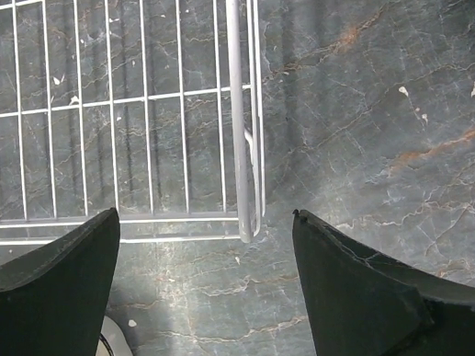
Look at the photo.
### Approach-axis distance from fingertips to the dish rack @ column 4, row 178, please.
Approximately 134 millimetres

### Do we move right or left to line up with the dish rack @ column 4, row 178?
Left

